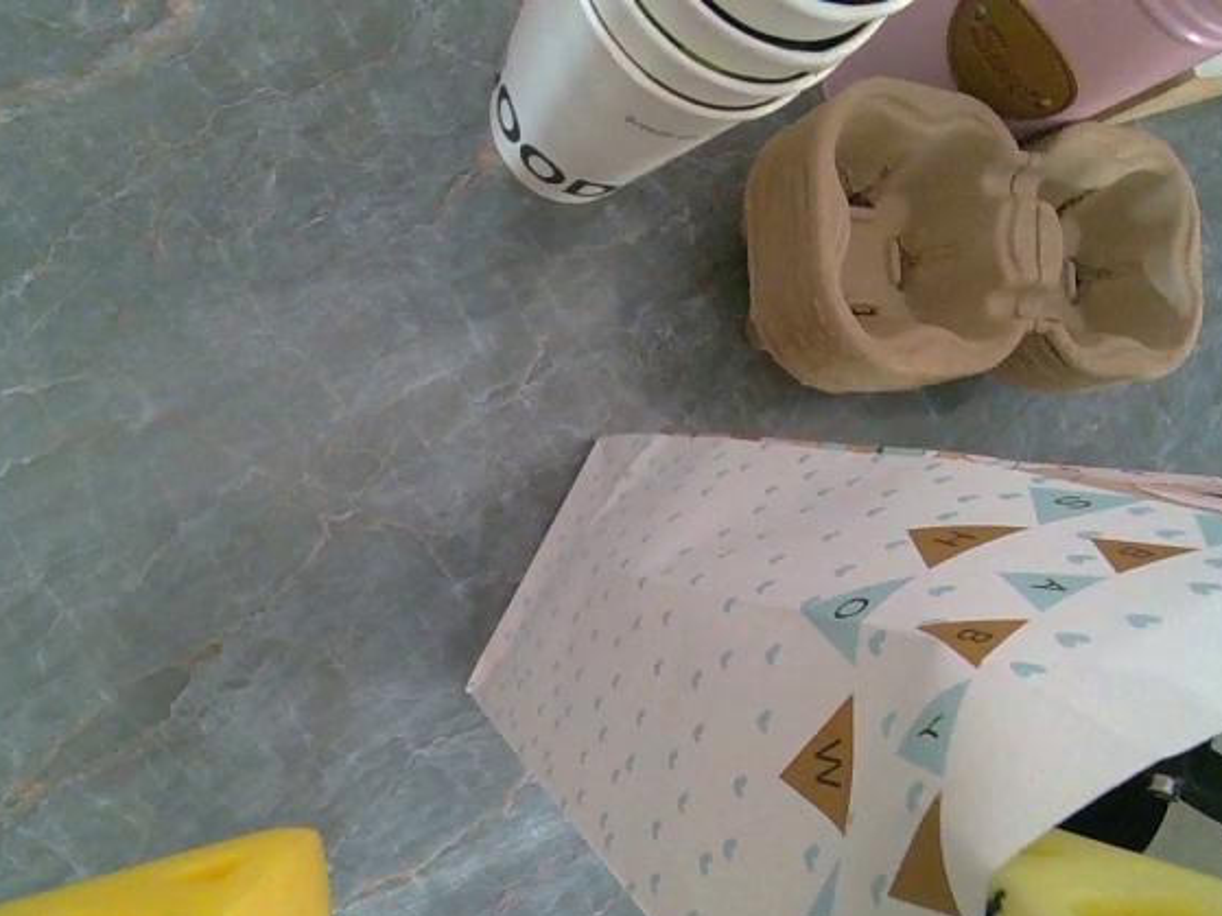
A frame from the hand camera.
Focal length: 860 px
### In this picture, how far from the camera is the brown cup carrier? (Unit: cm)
35 cm

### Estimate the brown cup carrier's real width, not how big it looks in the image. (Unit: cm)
10 cm

